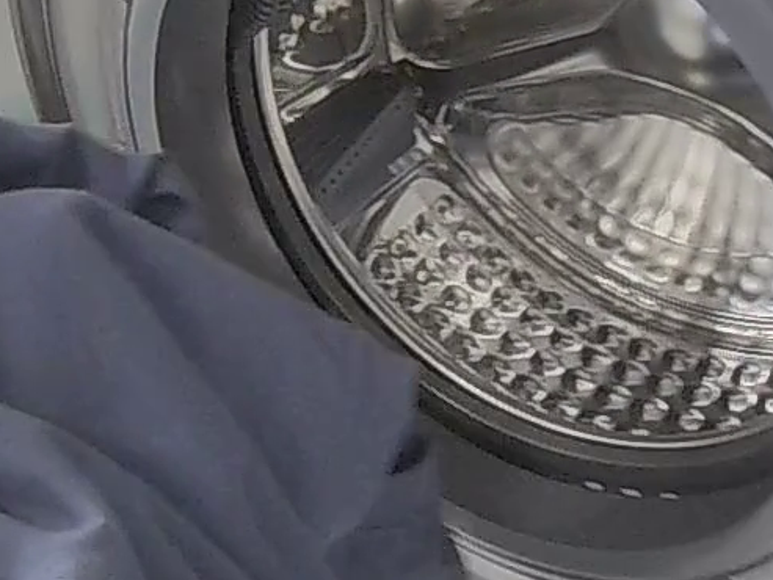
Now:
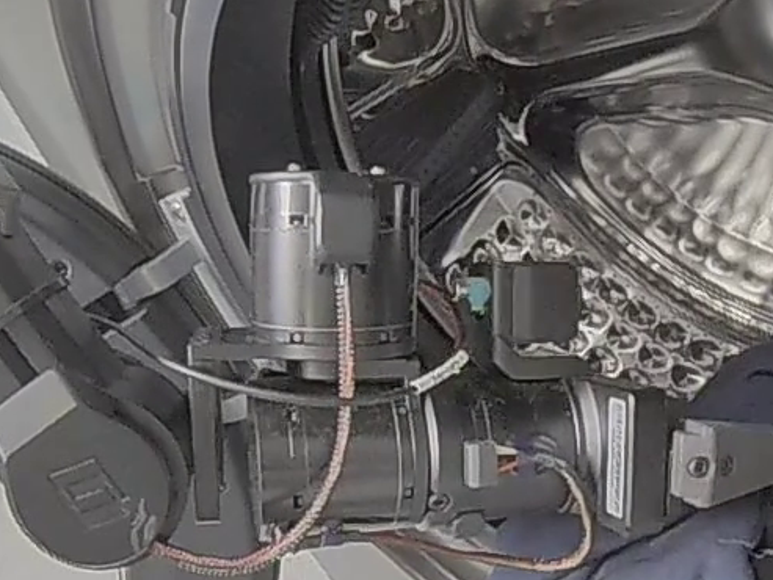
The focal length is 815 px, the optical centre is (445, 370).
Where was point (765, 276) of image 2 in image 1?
[669, 267]
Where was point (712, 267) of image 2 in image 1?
[619, 259]
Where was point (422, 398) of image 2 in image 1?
moved
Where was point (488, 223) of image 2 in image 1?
[407, 216]
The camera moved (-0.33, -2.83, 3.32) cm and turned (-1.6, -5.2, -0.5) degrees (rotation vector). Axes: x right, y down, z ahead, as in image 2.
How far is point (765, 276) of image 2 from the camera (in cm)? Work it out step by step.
Match in image 1: (669, 267)
Lens distortion: too large to triangulate
Depth ≈ 51.7 cm
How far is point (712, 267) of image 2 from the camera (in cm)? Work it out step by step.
Match in image 1: (619, 259)
Lens distortion: too large to triangulate
Depth ≈ 54.0 cm
